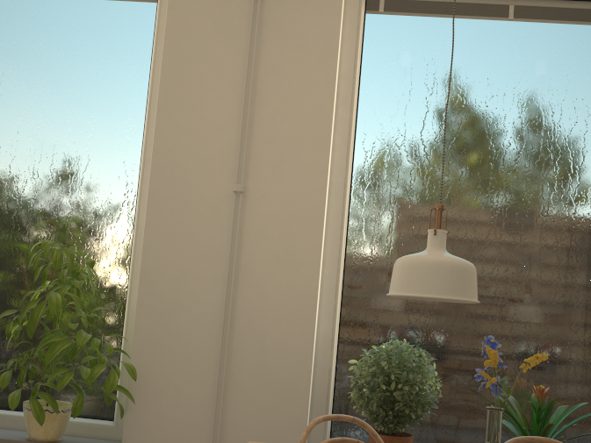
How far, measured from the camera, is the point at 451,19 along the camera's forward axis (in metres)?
3.55

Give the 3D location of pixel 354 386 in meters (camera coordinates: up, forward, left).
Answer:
(-0.69, 3.23, -0.25)

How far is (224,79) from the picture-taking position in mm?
3416

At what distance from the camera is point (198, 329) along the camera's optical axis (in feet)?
10.8

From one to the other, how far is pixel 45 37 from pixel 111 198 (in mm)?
843

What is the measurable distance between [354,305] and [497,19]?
1.44 meters

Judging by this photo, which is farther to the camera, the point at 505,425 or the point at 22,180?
the point at 22,180

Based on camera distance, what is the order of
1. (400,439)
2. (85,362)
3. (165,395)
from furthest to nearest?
(85,362)
(165,395)
(400,439)

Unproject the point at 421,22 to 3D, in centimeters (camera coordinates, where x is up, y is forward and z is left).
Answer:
(90, 356, -57)

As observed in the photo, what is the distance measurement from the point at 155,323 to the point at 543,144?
186cm

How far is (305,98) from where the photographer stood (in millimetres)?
3378

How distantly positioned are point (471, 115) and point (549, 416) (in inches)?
52.5

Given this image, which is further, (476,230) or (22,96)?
(22,96)

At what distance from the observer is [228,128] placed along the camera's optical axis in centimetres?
339

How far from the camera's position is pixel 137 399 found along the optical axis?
328 centimetres

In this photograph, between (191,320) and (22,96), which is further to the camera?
(22,96)

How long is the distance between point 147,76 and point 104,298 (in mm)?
1045

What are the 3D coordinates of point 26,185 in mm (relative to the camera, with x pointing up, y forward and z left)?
(167, 3613, 1247)

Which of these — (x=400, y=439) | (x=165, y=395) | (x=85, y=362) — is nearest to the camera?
(x=400, y=439)

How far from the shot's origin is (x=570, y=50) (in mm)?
3489

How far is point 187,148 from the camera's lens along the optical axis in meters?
3.39

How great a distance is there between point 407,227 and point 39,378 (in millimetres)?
1791

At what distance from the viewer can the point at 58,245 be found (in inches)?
134
